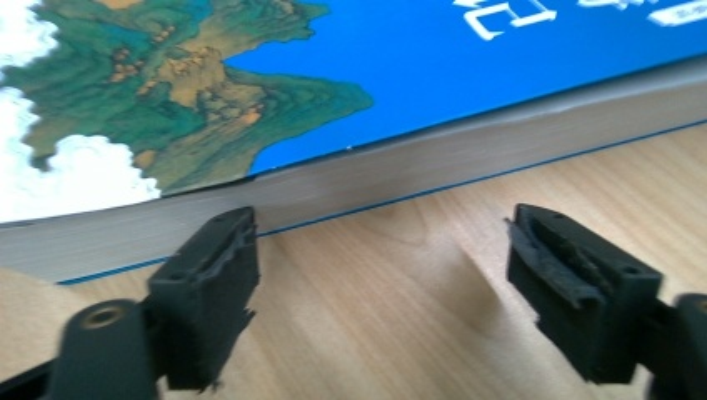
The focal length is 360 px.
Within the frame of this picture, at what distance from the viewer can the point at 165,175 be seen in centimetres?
8.2

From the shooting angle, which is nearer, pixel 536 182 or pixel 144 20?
pixel 144 20

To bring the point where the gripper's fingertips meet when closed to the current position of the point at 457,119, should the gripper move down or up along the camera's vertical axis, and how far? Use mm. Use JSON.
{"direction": "up", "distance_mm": 26}

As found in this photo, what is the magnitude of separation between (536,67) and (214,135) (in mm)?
84

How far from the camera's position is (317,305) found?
0.106m

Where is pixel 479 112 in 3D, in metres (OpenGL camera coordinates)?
(0.031, 0.021, -0.089)

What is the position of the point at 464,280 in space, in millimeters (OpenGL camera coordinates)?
(34, -25, -111)

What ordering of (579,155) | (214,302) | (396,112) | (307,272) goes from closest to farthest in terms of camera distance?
1. (214,302)
2. (396,112)
3. (307,272)
4. (579,155)

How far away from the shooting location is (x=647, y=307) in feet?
0.199

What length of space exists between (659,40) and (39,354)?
189 mm

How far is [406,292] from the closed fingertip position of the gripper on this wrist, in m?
0.023

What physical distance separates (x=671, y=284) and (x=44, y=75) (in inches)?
7.45

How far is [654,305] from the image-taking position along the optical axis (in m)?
0.061

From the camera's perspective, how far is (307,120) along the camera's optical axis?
0.292 feet

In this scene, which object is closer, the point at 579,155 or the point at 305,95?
the point at 305,95

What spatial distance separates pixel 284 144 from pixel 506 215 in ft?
0.254

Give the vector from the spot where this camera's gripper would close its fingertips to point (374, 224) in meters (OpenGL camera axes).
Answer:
(-0.002, -0.001, -0.004)

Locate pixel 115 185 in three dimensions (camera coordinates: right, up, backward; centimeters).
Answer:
(-5.3, 0.3, -8.0)

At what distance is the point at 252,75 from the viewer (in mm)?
96

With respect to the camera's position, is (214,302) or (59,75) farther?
(59,75)

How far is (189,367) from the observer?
0.063 metres

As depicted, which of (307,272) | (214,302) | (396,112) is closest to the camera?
(214,302)

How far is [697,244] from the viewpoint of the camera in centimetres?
11.8

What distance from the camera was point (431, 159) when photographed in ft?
0.331

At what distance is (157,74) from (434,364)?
4.28 inches

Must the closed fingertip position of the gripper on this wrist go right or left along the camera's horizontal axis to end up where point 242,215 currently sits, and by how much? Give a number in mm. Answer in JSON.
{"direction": "left", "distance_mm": 33}

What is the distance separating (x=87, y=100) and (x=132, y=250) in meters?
0.040
